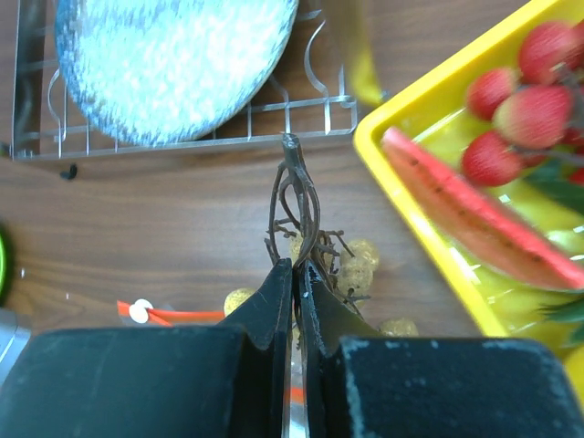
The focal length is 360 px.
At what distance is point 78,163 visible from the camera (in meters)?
0.447

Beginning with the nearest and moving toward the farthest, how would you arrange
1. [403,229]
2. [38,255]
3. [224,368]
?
[224,368] → [403,229] → [38,255]

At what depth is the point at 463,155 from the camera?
25.2cm

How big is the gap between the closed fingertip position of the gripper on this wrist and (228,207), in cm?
23.0

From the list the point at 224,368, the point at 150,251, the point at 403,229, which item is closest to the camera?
the point at 224,368

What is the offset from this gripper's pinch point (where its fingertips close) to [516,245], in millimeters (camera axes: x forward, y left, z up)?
(69, -135, 5)

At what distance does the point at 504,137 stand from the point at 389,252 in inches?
4.87

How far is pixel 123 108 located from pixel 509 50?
34.5 centimetres

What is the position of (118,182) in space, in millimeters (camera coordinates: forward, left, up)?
(420, 213, 50)

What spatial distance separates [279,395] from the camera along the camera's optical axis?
62mm

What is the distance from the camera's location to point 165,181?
15.61 inches

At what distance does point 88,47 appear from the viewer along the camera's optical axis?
1.236ft

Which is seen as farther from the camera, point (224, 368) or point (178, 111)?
point (178, 111)

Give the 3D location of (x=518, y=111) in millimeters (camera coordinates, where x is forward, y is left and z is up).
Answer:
(221, -137, 70)

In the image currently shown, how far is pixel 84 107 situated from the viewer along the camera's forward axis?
0.365 m

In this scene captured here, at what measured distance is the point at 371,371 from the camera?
0.103ft

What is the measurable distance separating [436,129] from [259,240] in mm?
188

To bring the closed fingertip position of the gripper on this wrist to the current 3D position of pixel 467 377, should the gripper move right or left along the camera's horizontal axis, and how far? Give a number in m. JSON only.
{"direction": "right", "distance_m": 0.016}

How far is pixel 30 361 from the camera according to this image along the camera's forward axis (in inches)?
1.26

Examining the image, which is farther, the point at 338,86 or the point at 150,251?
the point at 150,251

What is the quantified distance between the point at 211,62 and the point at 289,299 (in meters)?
0.302

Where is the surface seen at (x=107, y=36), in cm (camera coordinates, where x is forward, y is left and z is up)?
(37.1, 20.1, 19.7)

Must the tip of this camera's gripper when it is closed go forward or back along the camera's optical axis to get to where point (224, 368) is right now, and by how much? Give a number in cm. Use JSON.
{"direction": "back", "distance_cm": 11.5}

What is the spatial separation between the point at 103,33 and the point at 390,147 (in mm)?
329

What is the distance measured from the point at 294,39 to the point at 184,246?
0.777ft

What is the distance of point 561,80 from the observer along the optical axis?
222 millimetres

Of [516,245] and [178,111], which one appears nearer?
[516,245]
